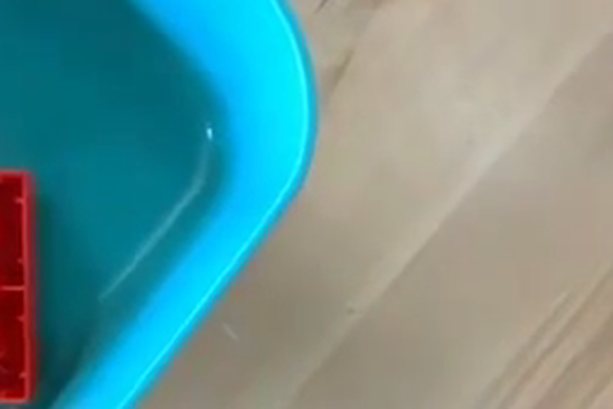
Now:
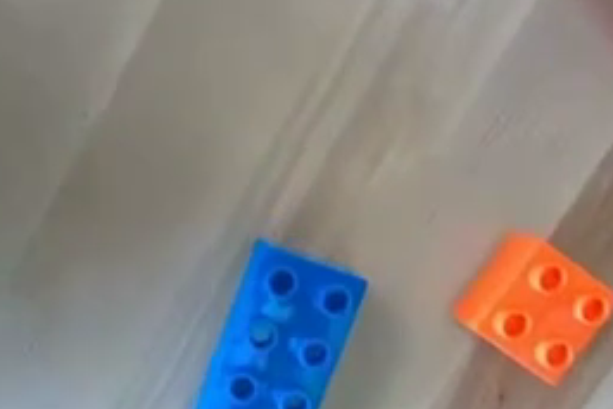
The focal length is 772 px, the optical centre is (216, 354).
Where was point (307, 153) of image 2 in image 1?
[540, 373]
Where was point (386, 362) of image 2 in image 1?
out of view
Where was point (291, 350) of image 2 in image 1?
out of view
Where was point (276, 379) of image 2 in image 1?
out of view
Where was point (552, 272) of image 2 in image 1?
out of view
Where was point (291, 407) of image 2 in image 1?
out of view
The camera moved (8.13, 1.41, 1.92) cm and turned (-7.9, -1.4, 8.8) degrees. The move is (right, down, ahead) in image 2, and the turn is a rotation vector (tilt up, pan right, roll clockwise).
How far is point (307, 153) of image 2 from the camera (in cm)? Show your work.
Match in image 1: (540, 373)
Lens distortion: small
Corrected for the turn = (540, 373) rotated by (7.9, 1.4, -8.8) degrees = (557, 214)
Disparity in x = 557 - 307 = 250 px
Pixels from centre = 557 - 216 = 341 px
Depth = (focal length * move right - pixels from centre * move ahead) / disparity = (772 * 8.13 - 341 * 1.92) / 250 = (6276.36 - 654.72) / 250 = 5621.64 / 250 = 22.5 cm
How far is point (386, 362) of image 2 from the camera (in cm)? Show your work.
Match in image 1: out of view, so can't triangulate
Depth ~ 24.1 cm
